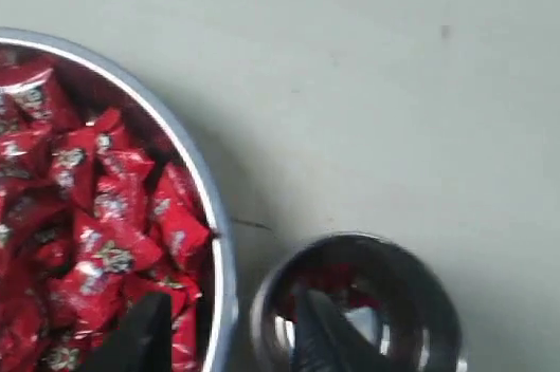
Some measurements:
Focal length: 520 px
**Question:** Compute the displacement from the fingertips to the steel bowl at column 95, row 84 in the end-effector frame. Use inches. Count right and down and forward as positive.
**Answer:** [-2.5, -1.3, 5.6]

